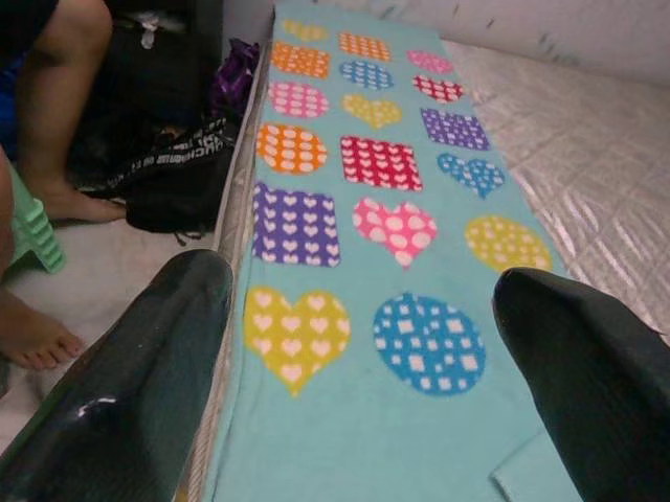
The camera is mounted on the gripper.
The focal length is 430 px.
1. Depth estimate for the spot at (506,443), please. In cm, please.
I'd say 40.3 cm.
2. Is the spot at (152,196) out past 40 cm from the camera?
Yes
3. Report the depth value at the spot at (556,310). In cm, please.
Its depth is about 7.8 cm.
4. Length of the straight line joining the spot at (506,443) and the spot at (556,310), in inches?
Somewhere around 15.2 in.
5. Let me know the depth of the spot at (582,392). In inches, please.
Depth: 2.8 in.
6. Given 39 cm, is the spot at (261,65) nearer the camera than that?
No
